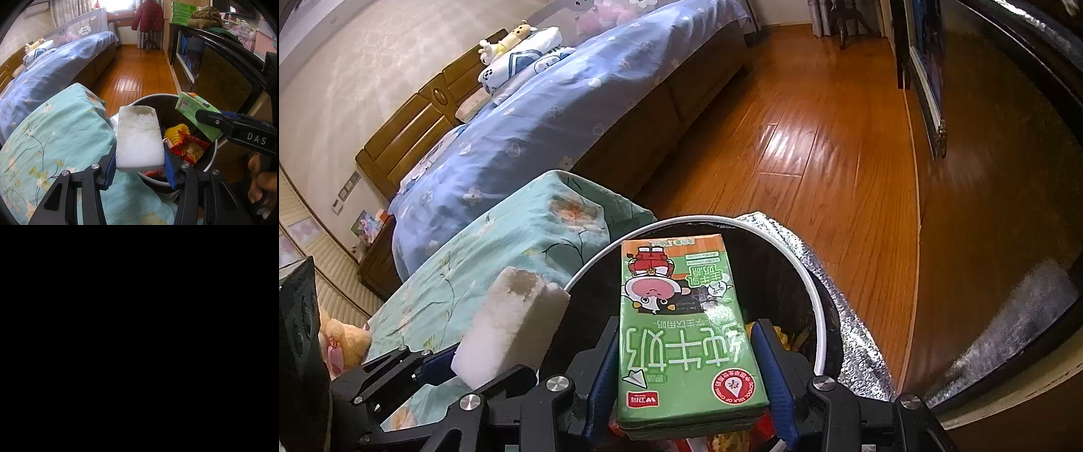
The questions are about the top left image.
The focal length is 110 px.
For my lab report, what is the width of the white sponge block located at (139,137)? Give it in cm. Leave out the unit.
4.6
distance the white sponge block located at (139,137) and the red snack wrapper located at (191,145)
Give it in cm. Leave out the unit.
14.8
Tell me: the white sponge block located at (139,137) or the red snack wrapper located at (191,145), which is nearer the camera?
white sponge block
